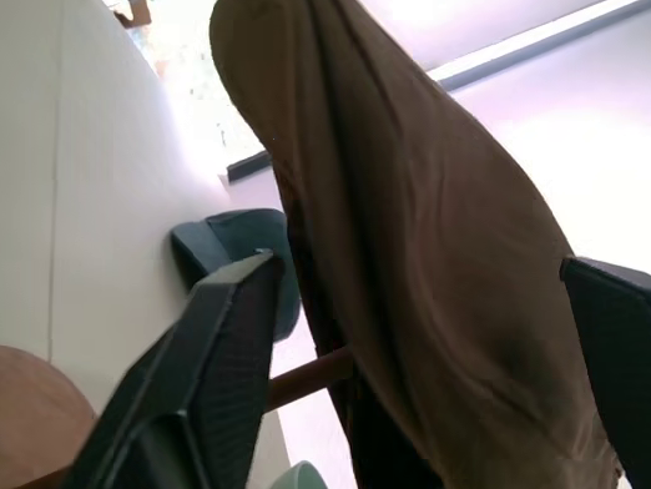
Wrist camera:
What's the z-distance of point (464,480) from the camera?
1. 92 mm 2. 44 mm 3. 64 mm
1
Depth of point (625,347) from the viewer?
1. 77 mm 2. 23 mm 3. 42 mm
1
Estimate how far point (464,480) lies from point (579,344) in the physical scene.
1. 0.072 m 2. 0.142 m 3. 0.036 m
3
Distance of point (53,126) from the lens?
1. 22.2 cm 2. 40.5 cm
2
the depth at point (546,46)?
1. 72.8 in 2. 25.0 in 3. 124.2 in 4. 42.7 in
4
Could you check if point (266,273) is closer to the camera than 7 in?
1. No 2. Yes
2
